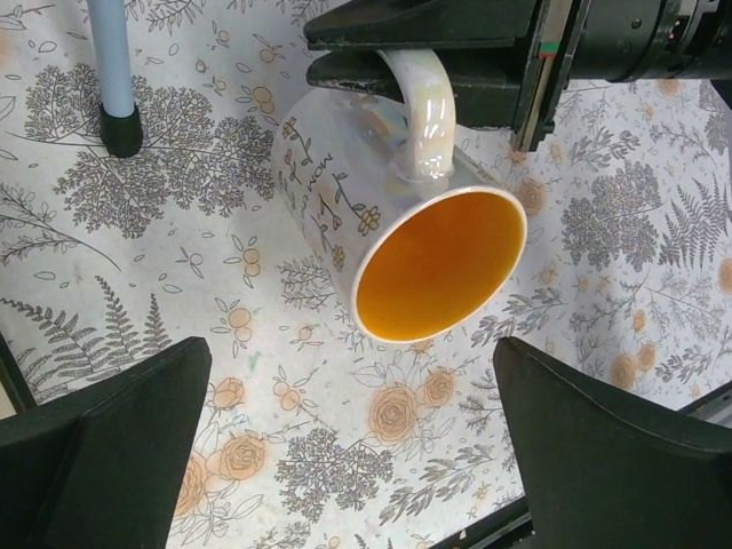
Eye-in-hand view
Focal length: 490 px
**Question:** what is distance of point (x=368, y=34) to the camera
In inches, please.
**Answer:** 6.8 in.

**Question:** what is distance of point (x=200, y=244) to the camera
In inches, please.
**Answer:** 10.8 in.

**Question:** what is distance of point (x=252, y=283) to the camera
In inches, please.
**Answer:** 11.4 in.

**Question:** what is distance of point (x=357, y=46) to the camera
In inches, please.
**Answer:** 6.9 in.

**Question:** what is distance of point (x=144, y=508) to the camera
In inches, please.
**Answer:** 4.0 in.

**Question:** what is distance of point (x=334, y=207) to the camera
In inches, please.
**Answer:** 8.1 in.

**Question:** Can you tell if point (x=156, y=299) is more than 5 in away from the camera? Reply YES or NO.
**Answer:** YES.

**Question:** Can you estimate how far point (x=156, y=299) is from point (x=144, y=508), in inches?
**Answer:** 7.0 in.

